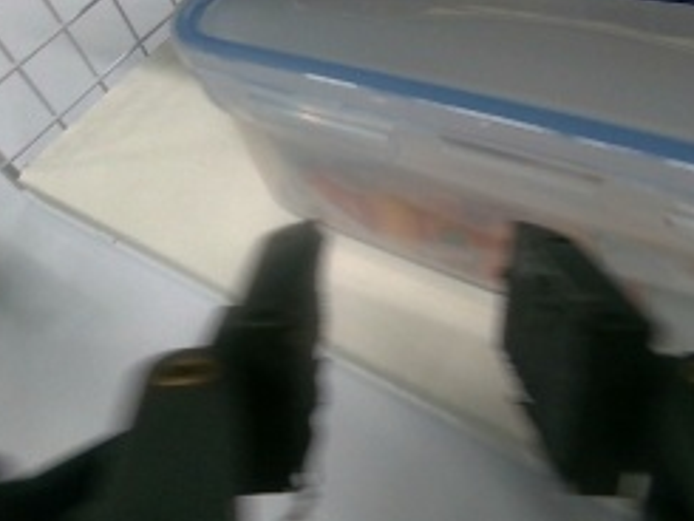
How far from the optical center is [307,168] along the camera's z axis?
6.21 inches

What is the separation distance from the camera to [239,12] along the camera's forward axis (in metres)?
0.15

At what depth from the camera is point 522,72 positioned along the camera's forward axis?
0.11 metres

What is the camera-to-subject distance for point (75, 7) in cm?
33.6

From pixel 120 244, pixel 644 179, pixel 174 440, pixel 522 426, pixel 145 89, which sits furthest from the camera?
pixel 145 89

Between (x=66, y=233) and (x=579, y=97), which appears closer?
(x=579, y=97)

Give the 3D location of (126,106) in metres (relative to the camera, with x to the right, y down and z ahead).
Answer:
(-0.090, -0.063, 0.251)

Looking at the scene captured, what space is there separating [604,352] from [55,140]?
0.854ft

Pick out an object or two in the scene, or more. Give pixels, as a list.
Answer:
- clear lidded container [658, 92]

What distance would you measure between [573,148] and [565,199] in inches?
0.43

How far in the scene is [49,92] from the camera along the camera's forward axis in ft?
0.95

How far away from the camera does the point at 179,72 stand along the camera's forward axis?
0.842 ft

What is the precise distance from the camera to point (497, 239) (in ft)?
0.45

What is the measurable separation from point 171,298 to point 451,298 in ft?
0.31

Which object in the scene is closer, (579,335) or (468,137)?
(579,335)

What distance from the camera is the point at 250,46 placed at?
13.6 cm

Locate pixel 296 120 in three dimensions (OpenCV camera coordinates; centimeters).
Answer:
(-1.1, -3.1, 13.4)

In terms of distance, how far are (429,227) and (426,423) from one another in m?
0.05
